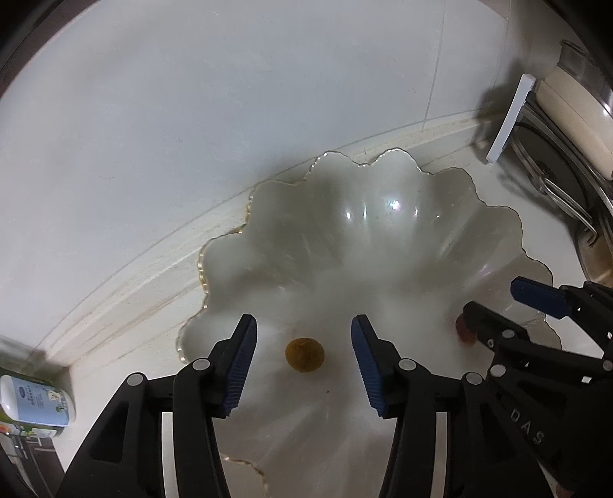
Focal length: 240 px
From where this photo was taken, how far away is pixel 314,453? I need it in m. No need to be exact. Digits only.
0.12

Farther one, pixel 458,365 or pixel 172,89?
pixel 458,365

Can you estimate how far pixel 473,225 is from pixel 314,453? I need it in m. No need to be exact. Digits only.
0.23

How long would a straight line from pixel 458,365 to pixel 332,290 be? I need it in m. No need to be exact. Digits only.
0.13

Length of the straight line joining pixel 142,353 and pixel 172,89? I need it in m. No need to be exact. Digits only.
0.24

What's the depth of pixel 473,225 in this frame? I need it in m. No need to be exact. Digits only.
0.17

